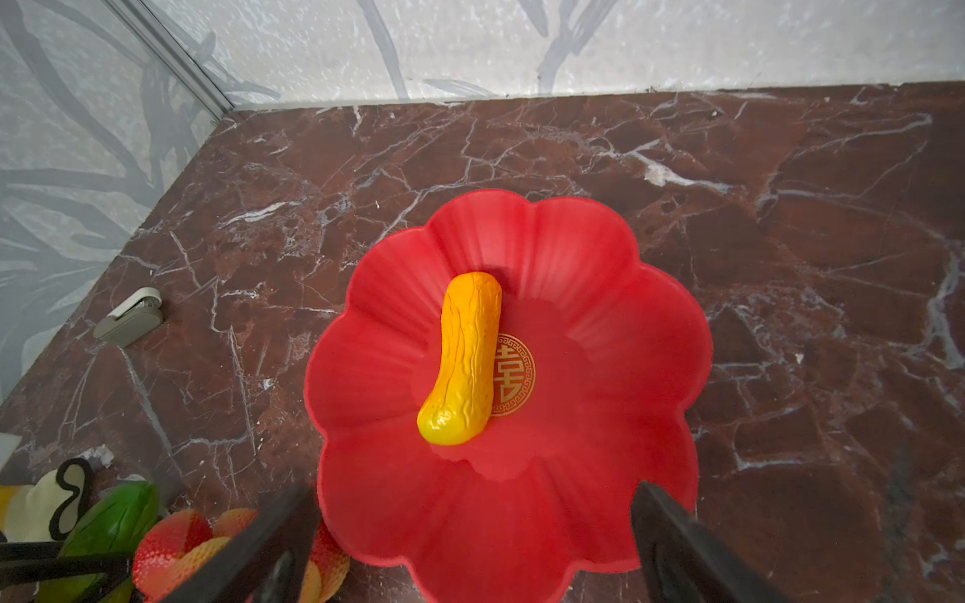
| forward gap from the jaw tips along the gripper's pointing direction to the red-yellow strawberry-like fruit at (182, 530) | 62 mm. |
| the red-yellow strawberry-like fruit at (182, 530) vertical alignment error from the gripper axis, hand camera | 114 mm down. |
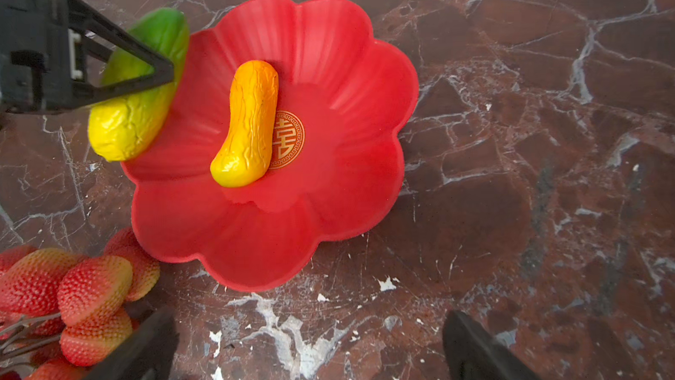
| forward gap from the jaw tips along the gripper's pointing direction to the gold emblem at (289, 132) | 200 mm. |
